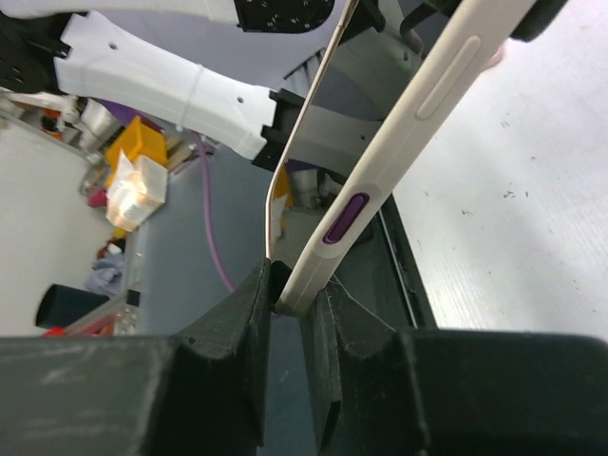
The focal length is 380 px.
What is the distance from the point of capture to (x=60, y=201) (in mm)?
2484

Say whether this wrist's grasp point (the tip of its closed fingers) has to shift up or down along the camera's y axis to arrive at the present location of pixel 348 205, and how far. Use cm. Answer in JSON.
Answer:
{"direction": "up", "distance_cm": 2.4}

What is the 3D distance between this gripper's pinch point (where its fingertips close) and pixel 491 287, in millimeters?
261

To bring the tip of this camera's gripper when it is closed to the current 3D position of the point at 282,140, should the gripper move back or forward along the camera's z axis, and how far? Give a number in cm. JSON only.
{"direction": "forward", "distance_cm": 23.1}

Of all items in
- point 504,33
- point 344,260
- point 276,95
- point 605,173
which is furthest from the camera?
point 344,260

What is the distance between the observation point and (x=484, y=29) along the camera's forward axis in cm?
6.9

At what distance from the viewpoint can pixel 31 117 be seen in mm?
2556

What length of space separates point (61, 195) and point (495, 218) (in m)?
2.825

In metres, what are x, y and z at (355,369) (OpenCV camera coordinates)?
(0.009, 0.024, 0.063)

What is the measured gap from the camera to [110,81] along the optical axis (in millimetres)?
334

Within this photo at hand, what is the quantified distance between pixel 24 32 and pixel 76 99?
1.131m

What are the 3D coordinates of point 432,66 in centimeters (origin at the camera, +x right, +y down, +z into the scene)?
(2.6, -3.2, 7.3)

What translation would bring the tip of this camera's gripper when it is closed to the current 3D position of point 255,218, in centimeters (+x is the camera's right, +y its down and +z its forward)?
(-7.1, -3.1, 44.3)

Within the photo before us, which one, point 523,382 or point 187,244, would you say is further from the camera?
point 187,244

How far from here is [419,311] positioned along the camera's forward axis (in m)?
0.375

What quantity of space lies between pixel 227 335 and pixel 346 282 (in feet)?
1.218

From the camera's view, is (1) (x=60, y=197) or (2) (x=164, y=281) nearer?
(2) (x=164, y=281)

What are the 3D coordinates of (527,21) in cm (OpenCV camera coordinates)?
(4.2, -3.9, 7.0)

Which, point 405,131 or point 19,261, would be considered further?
point 19,261

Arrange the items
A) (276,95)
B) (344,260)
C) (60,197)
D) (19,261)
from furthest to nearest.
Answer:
(60,197), (19,261), (344,260), (276,95)

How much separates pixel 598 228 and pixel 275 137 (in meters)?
0.294

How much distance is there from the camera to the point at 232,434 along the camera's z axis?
7.3 cm

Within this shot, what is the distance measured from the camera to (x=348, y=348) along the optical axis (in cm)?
7.2

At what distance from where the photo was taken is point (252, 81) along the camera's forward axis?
0.706m

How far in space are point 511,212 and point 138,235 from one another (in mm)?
741

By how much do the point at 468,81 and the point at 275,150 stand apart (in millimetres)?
327

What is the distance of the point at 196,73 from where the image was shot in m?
0.359
